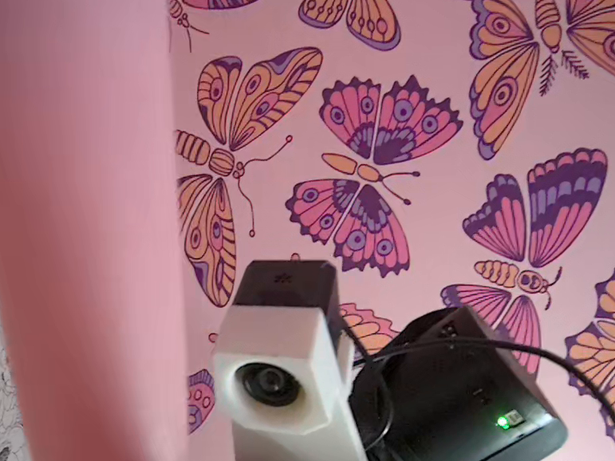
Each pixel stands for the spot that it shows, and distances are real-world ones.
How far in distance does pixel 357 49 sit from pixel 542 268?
33.2cm

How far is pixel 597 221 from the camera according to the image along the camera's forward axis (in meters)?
0.734

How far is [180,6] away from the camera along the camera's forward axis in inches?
26.65

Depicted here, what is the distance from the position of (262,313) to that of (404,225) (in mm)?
573

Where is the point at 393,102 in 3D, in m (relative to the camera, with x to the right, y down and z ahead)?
(0.091, -0.139, 0.705)

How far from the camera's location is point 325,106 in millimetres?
698

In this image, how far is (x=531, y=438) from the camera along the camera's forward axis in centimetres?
21.7

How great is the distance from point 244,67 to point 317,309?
0.578 m

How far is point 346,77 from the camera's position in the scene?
2.294 ft

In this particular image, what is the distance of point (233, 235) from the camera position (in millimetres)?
694

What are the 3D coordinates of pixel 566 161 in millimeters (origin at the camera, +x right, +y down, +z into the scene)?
(286, -69, 728)

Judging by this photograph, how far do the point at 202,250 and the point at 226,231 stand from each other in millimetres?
39

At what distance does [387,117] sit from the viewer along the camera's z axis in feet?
2.316

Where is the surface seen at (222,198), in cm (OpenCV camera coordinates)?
(-11.5, -3.8, 69.1)

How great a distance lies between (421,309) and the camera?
0.721 m

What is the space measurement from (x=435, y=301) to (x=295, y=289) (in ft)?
1.915

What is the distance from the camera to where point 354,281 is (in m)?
0.711
